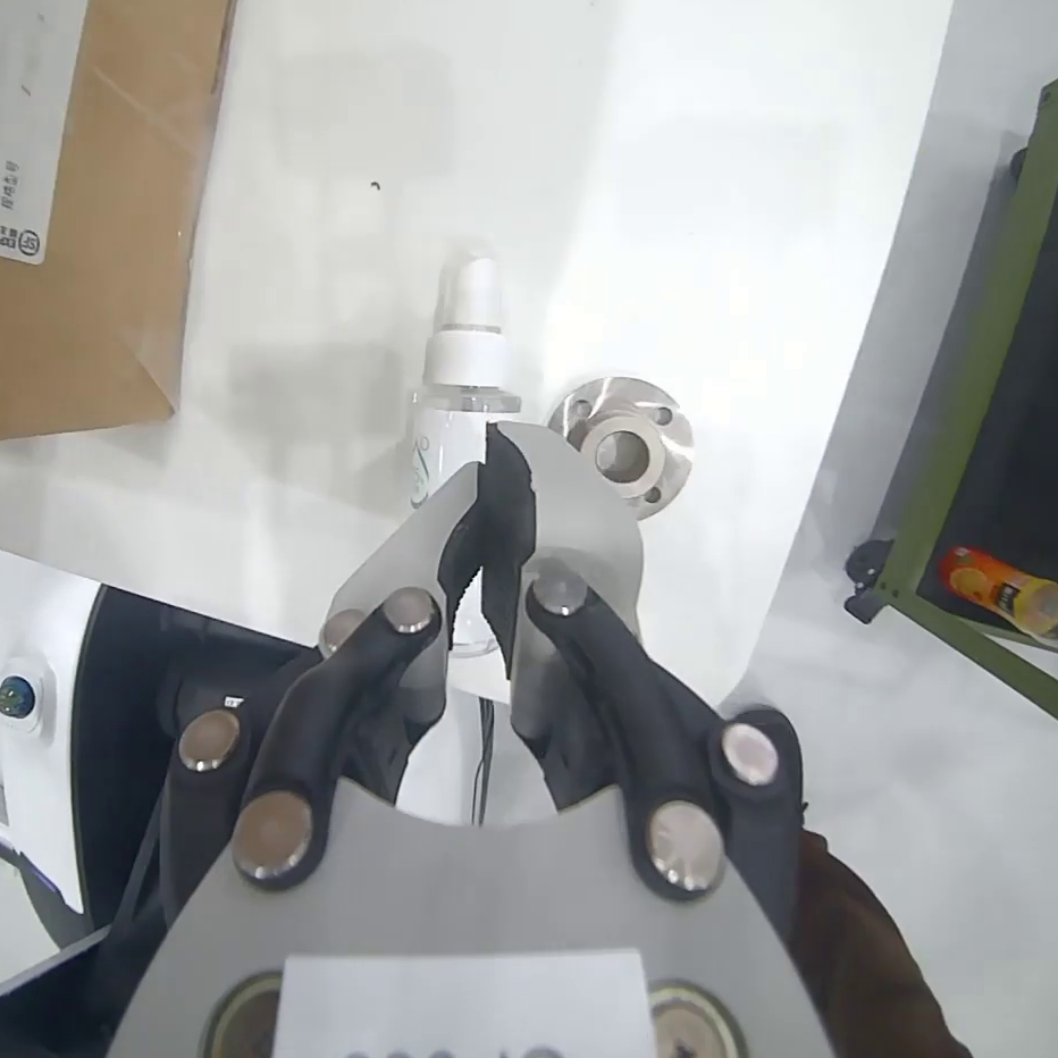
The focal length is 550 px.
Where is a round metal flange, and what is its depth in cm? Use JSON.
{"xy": [635, 435], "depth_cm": 19.0}
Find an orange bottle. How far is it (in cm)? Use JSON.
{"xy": [1043, 610], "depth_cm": 55.0}
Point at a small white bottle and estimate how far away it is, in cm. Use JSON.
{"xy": [463, 393], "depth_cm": 18.4}
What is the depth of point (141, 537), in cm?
24.8
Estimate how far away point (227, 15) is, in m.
0.198
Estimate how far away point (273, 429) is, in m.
0.231
